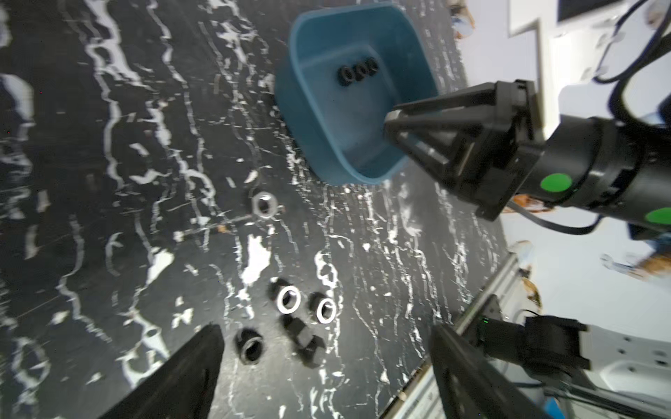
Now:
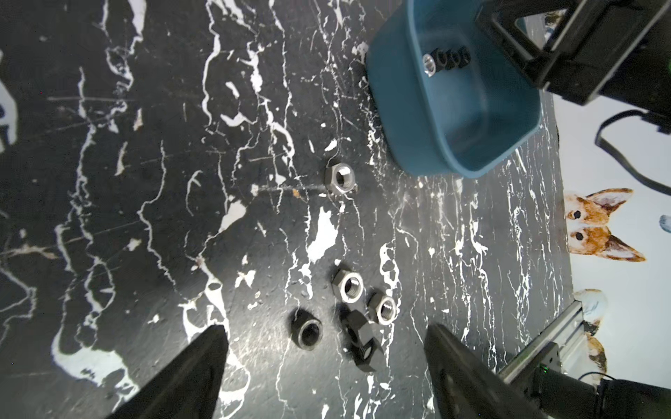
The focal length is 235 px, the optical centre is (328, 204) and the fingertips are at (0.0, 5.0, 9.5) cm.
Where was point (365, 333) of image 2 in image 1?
[305, 336]
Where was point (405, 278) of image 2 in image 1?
[344, 276]
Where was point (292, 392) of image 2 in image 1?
[247, 404]
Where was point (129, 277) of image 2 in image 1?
[62, 347]
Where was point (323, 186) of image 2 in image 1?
[249, 215]
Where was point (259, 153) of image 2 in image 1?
[177, 201]
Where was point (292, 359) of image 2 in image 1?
[242, 375]
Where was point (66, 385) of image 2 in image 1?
out of view
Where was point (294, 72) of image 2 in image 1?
[202, 118]
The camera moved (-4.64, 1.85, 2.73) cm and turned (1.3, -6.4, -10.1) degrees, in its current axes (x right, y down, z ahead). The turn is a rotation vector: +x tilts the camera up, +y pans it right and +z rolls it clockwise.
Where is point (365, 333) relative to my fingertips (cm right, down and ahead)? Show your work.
Same point in image 1: (305, 336)
Lens distortion: small
With the camera's turn undone = (305, 336) rotated by (-1.3, 6.4, 10.1) degrees = (308, 338)
Parallax in x = 308 - 365 = -57 px
Pixels from centre = 308 - 328 = -20 px
Depth = (focal length * move right - pixels from centre * move ahead) / parallax = (235 * (-4.64) - (-20) * 2.73) / (-57) = (-1090.4 - (-54.6)) / (-57) = -1035.8 / (-57) = 18.2 cm
Right of the camera ~ 2.9 cm
Down from the camera ~ 9.4 cm
Offset = (right, down, depth) - fingertips = (2.9, 9.4, 18.2) - (0.0, 5.0, 9.5) = (2.9, 4.4, 8.7) cm
Between the fingers? no
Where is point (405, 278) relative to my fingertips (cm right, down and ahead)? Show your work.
Same point in image 1: (344, 276)
Lens distortion: small
With the camera's turn undone = (344, 276) rotated by (-1.3, 6.4, 10.1) degrees = (357, 287)
Parallax in x = 357 - 405 = -48 px
Pixels from centre = 357 - 328 = 29 px
Depth = (focal length * move right - pixels from centre * move ahead) / parallax = (235 * (-4.64) - 29 * 2.73) / (-48) = (-1090.4 - 79.17) / (-48) = -1169.57 / (-48) = 24.4 cm
Right of the camera ~ 8.0 cm
Down from the camera ~ 7.2 cm
Offset = (right, down, depth) - fingertips = (8.0, 7.2, 24.4) - (0.0, 5.0, 9.5) = (8.0, 2.2, 14.9) cm
Between the fingers? no
